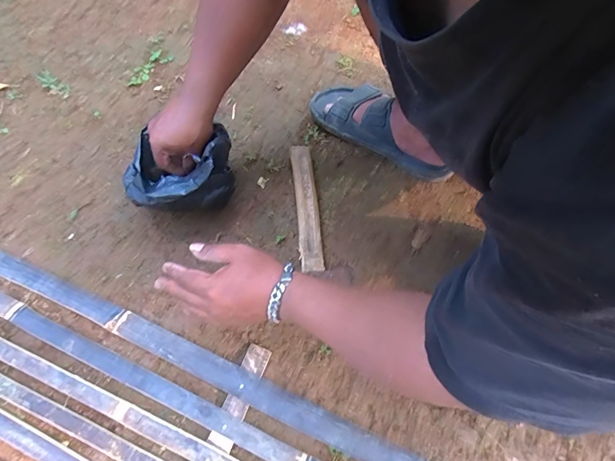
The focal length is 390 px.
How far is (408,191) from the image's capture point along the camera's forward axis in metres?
0.683

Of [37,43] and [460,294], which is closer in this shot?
[460,294]

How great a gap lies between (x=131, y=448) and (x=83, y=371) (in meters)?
0.136

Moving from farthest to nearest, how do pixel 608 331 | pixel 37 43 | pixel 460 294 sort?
pixel 37 43 > pixel 460 294 > pixel 608 331

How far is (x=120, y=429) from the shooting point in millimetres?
510

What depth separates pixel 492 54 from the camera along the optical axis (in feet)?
0.672

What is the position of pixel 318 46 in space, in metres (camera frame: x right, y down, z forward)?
(0.024, -0.402, 0.844)

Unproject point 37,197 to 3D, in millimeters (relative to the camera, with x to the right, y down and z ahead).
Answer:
(-461, -56, 661)

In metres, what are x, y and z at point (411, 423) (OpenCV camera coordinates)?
(0.141, 0.260, 0.522)

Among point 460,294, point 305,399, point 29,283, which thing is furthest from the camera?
point 29,283

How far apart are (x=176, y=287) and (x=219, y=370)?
153mm

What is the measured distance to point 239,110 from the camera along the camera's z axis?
0.760 meters

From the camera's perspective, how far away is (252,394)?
0.513 meters

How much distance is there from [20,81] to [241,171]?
0.513 meters

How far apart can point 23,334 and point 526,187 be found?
2.190ft

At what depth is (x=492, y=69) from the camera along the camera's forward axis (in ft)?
0.676

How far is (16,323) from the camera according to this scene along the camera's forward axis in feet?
1.808

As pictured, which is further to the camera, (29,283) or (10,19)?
(10,19)

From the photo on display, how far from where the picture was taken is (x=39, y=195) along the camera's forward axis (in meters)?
0.663

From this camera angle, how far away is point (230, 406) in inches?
20.33

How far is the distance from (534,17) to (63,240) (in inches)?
26.84

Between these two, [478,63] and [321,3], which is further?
[321,3]

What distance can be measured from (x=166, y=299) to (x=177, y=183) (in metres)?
0.180
